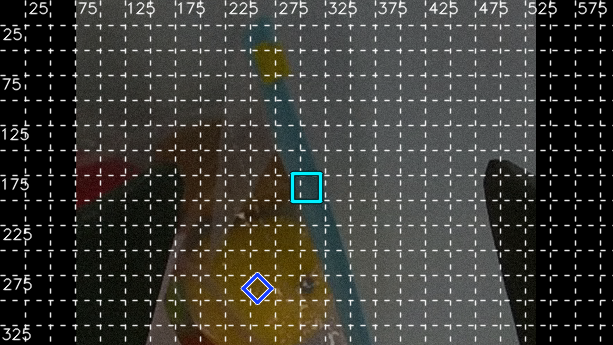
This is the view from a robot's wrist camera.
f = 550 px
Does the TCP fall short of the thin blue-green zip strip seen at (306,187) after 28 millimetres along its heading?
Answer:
Nope.
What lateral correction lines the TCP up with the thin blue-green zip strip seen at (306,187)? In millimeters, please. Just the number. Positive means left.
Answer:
6
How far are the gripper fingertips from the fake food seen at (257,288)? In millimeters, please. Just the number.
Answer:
95
